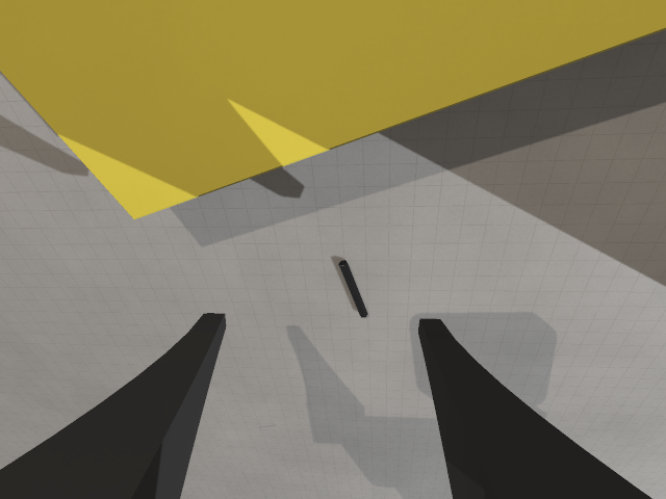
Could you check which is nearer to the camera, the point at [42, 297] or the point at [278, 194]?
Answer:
The point at [278, 194].
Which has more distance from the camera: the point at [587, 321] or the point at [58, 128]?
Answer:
The point at [587, 321].
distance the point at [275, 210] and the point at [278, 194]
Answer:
About 0.7 cm.
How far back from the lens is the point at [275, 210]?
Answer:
About 15.3 cm.
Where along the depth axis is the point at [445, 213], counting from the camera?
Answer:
About 14.8 cm.
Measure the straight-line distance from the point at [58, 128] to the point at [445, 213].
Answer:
About 11.4 cm.
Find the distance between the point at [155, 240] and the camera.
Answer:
About 16.7 cm.
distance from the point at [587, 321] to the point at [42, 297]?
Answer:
About 22.9 cm.
